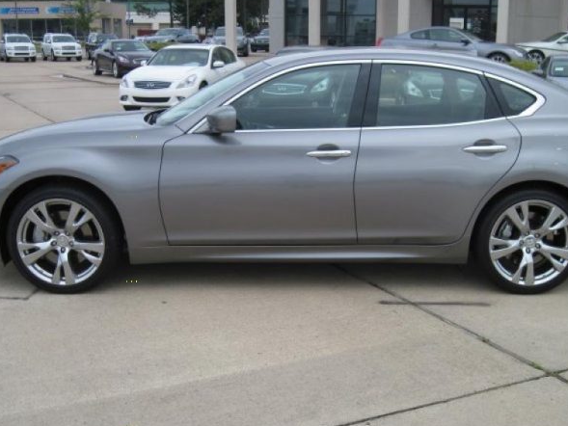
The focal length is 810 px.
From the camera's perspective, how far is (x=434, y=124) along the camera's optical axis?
5554 millimetres

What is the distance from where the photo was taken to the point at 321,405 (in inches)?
156

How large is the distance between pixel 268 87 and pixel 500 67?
1674 millimetres

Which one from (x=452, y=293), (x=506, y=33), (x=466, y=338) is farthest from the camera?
(x=506, y=33)

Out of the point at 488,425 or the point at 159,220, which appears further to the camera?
the point at 159,220

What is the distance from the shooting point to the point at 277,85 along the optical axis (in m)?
5.62

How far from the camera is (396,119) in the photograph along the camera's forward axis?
557 centimetres

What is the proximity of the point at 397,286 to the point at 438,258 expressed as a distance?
1.29 ft

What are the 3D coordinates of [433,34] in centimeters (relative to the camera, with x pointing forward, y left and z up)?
(2897, -534, 639)

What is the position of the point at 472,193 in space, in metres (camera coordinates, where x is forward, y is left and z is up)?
(5.42, -1.26, 0.13)

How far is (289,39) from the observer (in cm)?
4376

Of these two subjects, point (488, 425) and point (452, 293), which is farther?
point (452, 293)

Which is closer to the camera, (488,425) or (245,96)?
(488,425)

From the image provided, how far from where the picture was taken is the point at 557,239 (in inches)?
220

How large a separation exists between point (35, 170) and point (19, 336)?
1.19 meters

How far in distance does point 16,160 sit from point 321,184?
80.9 inches

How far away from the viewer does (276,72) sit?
5606 millimetres

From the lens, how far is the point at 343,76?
563 cm

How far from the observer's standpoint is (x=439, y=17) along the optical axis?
4101 cm

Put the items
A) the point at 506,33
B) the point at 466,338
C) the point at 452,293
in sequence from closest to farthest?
the point at 466,338
the point at 452,293
the point at 506,33

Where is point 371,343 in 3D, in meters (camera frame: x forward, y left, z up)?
(4.72, -0.51, -0.76)

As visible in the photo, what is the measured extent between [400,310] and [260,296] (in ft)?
3.21

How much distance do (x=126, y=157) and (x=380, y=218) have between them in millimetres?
1754
